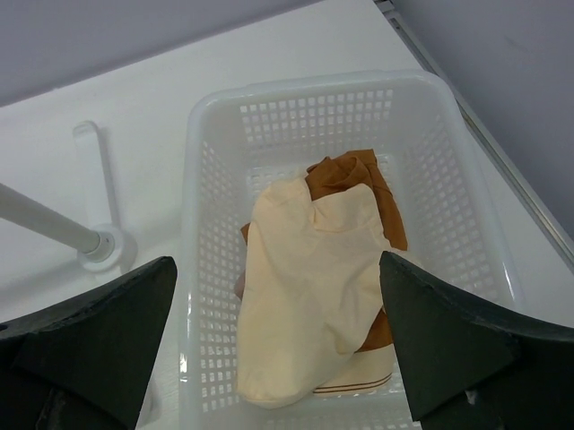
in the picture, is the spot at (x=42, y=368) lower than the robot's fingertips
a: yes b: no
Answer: a
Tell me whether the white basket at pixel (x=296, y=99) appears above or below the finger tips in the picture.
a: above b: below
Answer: a
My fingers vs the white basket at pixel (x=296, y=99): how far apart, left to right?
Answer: right: 0.6 inches
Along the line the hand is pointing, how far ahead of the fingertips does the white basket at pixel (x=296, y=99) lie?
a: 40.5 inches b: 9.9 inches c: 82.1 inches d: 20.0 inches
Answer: b
